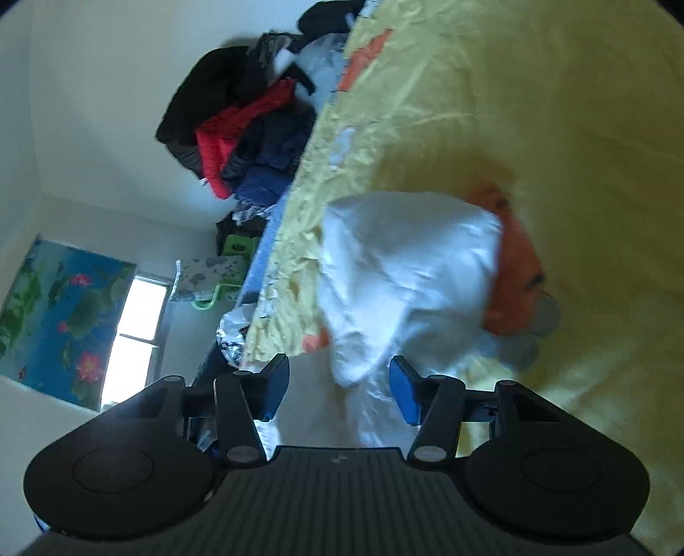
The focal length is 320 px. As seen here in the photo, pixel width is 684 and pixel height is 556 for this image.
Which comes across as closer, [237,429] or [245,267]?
[237,429]

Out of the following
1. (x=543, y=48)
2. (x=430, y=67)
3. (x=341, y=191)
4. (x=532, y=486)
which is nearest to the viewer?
(x=532, y=486)

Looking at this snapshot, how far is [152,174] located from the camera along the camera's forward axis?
6.950 feet

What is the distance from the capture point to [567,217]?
0.318 feet

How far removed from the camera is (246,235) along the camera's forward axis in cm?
231.3

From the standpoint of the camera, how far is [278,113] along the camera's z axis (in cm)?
125.4

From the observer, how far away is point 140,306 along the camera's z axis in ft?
7.011

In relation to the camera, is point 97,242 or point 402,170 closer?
point 402,170

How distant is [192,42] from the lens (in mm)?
1310

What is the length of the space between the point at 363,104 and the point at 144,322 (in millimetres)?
2391

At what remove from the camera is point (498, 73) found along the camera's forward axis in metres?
0.135

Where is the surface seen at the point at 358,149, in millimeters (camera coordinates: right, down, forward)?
(18, -136, 294)

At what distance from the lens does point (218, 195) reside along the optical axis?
5.554ft

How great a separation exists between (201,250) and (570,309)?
287.2 cm

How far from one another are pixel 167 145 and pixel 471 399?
1855 mm

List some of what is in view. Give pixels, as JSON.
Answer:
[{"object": "white sleeve", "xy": [402, 273]}]

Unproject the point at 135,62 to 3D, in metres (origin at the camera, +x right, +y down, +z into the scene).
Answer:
(-1.306, -1.431, 1.325)

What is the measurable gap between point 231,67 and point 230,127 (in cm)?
40.8
